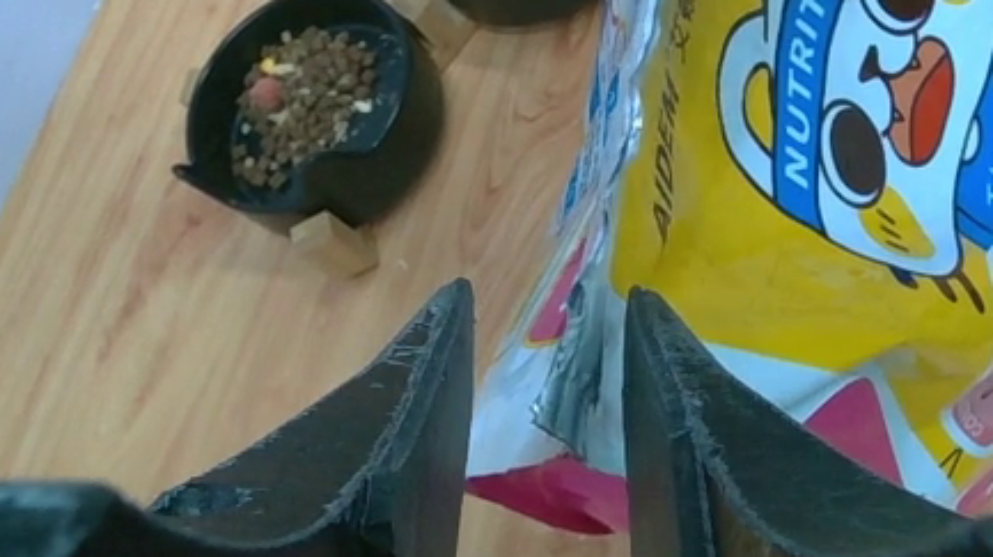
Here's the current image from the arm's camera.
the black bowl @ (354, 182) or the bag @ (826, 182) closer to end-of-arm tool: the bag
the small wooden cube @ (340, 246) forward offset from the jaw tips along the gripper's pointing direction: 0.19 meters
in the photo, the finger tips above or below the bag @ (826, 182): below
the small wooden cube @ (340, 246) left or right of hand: left
